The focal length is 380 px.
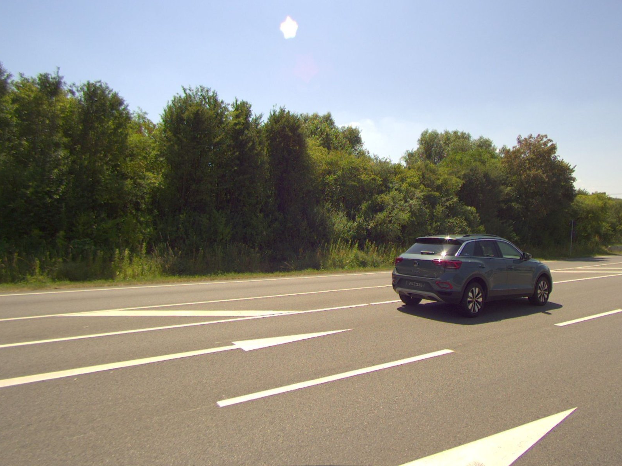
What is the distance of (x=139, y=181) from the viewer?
18.2 m

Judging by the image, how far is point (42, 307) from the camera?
7.64 meters

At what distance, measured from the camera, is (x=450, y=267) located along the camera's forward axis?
6.93 metres

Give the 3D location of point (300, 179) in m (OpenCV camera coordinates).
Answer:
(-0.54, -2.76, 20.50)

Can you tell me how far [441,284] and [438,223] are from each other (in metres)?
20.4

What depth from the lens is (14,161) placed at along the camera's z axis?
14.5 metres

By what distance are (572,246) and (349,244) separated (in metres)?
31.8

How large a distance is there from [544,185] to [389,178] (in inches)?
627

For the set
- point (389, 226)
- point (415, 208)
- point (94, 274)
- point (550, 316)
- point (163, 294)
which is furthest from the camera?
point (415, 208)

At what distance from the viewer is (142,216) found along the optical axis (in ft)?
52.6

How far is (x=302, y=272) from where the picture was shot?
15151 millimetres

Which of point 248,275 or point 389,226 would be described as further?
point 389,226

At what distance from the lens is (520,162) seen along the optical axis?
32187 mm

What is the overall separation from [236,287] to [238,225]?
760cm

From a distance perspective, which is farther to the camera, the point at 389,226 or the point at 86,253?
the point at 389,226

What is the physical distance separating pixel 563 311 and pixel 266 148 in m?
16.1

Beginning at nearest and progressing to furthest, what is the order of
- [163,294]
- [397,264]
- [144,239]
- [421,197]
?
[397,264]
[163,294]
[144,239]
[421,197]

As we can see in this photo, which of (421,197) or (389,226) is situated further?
(421,197)

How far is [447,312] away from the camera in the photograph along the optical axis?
7.44m

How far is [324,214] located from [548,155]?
24462mm

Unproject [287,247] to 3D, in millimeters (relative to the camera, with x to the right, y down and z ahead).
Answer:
(-1119, 707, 18839)

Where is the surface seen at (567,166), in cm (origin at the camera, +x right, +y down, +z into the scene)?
(2528, -627, 3666)

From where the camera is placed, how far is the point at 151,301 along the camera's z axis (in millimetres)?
8395
